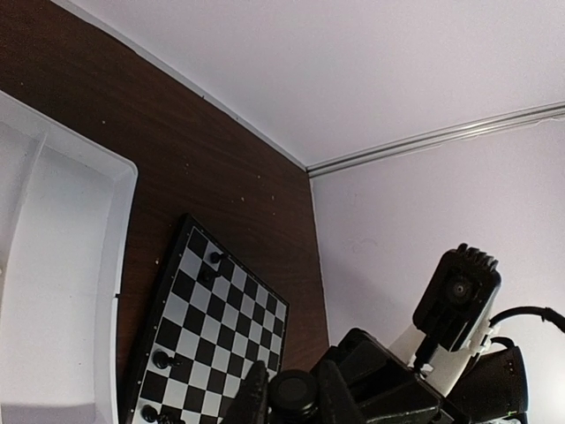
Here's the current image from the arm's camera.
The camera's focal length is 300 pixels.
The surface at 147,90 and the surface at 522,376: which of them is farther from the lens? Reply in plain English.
The surface at 147,90 is further.
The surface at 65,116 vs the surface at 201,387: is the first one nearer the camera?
yes
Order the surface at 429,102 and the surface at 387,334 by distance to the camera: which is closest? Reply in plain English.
The surface at 429,102, I think.
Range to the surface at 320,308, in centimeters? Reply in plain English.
Roughly 72.2 centimetres from the viewpoint.
